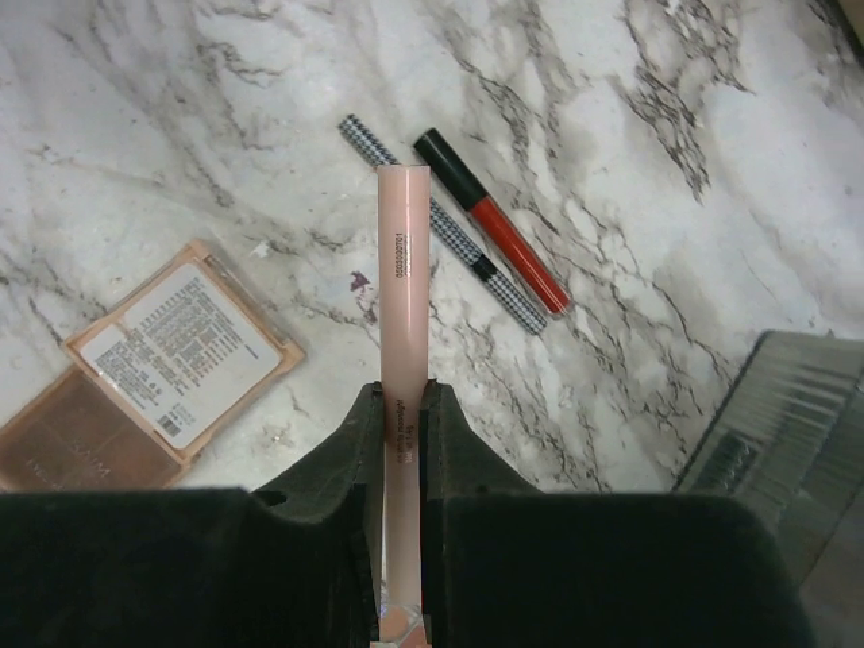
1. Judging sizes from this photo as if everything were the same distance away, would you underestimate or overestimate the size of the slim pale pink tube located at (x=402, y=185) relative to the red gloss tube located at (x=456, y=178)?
overestimate
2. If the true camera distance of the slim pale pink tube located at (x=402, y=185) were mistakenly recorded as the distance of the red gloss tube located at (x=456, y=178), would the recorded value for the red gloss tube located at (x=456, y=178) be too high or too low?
too low
